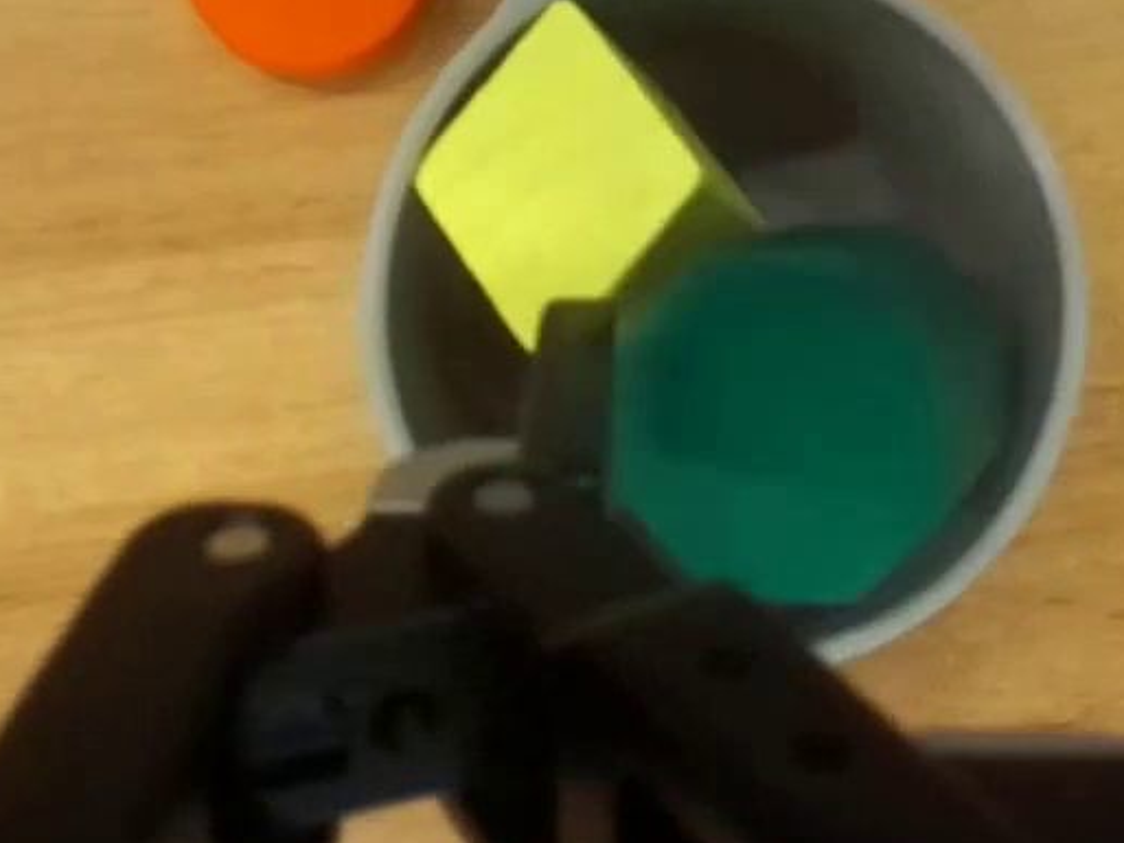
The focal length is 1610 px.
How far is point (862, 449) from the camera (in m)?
0.180
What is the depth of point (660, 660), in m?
0.094
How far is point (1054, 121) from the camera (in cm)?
25.3
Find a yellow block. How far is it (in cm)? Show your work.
Pixel: (564, 176)
Endpoints: (457, 253), (667, 106)
Apparent size = √((667 - 457)² + (253 - 106)²) = 256 px
Real size ≈ 3.0 cm
Depth = focal length × real size / apparent size = 1610 × 3.0 / 256 = 18.9 cm
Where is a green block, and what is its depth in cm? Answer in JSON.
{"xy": [787, 430], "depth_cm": 17.9}
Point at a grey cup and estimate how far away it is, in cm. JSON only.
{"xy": [976, 158], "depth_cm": 21.2}
